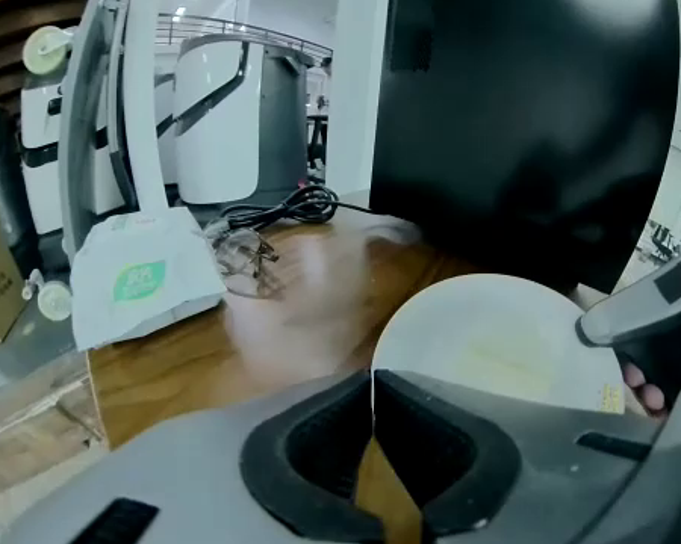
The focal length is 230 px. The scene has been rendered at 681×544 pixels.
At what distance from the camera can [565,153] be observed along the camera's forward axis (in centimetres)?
15.1

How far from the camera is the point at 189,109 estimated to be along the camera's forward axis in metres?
0.99

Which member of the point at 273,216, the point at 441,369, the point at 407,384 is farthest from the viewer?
the point at 273,216

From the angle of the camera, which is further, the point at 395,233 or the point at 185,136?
the point at 185,136

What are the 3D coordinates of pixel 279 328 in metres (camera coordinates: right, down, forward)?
(-0.049, 0.045, 0.178)

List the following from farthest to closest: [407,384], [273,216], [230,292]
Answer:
[273,216] → [230,292] → [407,384]

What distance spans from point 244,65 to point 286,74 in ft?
0.95

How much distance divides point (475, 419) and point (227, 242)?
275mm

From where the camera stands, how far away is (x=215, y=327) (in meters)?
0.17

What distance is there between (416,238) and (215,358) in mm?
290

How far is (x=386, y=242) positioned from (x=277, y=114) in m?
1.32

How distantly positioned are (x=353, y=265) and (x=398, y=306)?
0.08 m

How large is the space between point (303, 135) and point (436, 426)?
165.7 cm

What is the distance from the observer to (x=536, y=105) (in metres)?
0.15

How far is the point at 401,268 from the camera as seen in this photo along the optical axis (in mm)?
253

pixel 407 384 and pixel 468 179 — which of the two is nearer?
pixel 407 384

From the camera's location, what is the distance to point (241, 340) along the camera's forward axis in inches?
6.52

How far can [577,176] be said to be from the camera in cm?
15.0

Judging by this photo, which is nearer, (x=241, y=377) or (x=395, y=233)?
(x=241, y=377)

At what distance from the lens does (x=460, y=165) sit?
9.26 inches

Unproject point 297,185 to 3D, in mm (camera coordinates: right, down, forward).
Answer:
(-298, -579, 1474)

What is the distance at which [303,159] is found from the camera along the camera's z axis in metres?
1.45

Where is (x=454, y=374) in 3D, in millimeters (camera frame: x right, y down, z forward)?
(76, 71, 137)
